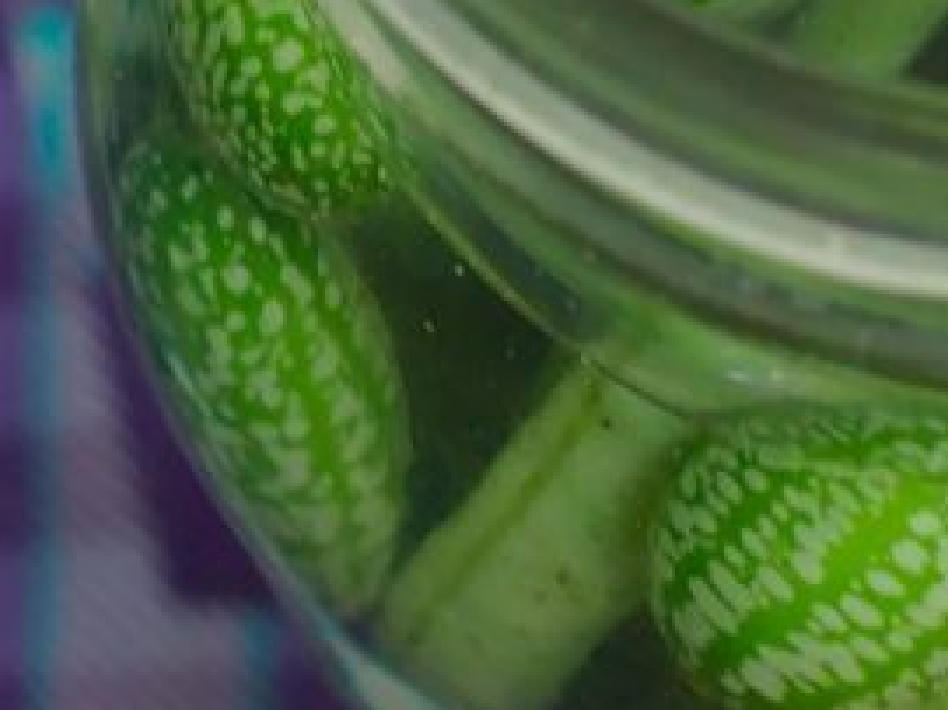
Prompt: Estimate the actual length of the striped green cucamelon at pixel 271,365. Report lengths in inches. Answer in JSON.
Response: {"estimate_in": 1.1}

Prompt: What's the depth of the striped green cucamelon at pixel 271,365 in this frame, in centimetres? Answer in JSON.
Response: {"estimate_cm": 32.7}

